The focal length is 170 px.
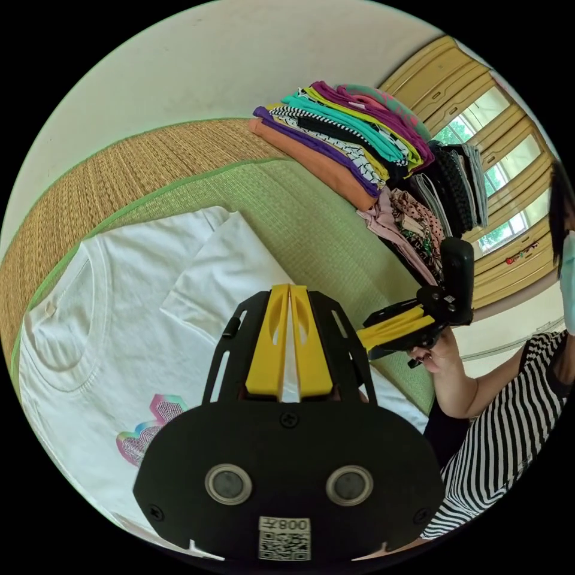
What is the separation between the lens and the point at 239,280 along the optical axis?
0.784 ft

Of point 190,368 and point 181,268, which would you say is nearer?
point 190,368

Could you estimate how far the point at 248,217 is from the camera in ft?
0.949

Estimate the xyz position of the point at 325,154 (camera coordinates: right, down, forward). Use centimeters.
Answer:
(10.3, -38.8, 37.9)

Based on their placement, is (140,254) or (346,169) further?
(346,169)

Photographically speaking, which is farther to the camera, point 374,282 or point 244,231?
point 374,282

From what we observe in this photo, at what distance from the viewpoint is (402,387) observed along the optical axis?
1.005 feet

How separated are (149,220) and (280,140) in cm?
44.8

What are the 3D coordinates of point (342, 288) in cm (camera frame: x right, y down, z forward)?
(10.7, -0.7, 33.0)

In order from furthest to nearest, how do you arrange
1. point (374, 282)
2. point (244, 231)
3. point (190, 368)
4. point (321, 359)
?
point (374, 282), point (244, 231), point (190, 368), point (321, 359)

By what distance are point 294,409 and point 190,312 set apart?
0.197 meters

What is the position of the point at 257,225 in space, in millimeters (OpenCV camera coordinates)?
(-58, -120, 291)

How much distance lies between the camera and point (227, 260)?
0.238 metres

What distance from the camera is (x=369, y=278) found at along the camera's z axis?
1.251 feet

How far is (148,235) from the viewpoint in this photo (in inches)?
7.62

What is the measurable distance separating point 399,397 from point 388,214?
556 millimetres

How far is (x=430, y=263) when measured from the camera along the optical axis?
47.2cm

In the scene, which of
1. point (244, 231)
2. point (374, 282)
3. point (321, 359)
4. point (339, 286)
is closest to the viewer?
point (321, 359)

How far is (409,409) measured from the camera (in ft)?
0.951

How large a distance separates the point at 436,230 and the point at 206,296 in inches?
26.35

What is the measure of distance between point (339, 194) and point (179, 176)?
1.424 ft

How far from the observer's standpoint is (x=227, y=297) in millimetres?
224

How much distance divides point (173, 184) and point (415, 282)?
2.441 ft
